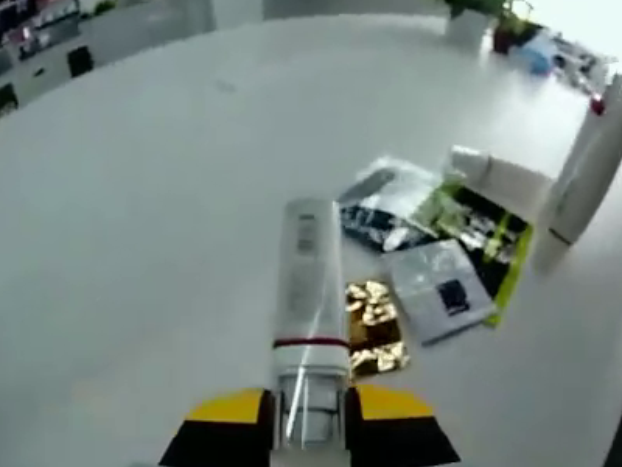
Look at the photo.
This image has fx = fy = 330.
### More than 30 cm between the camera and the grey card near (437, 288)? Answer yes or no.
no

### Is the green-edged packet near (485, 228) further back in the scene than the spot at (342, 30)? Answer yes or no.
no

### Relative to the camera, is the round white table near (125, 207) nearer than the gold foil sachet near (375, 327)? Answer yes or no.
no

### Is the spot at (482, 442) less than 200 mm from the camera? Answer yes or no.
yes

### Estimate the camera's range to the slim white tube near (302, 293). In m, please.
0.130 m

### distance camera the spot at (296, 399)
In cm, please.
10.3 cm

